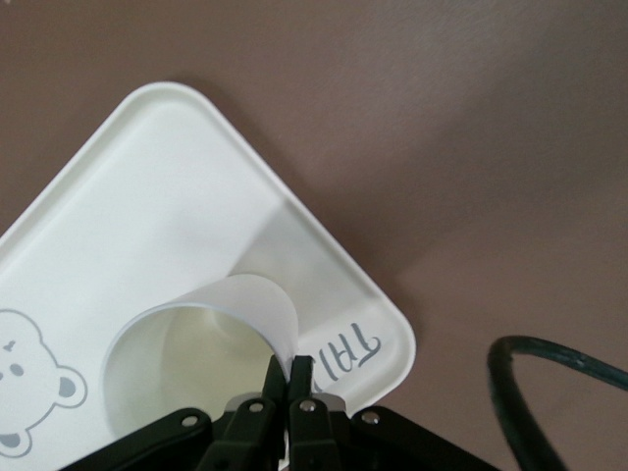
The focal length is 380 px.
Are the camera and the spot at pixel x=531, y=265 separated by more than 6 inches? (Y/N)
Y

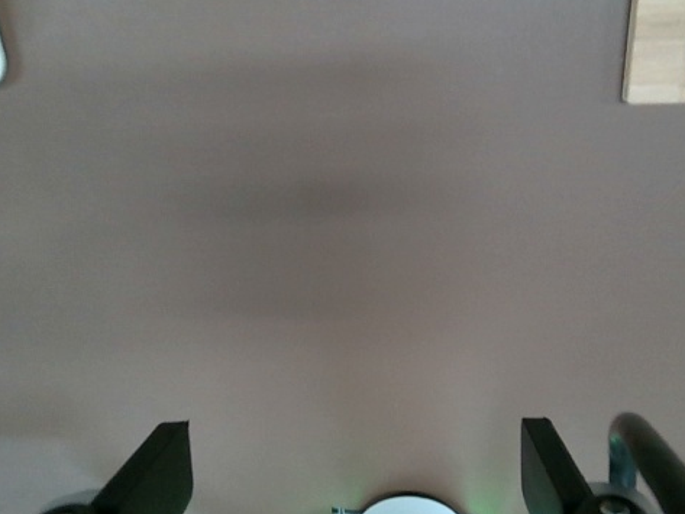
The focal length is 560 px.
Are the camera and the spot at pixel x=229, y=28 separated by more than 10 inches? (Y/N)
Y

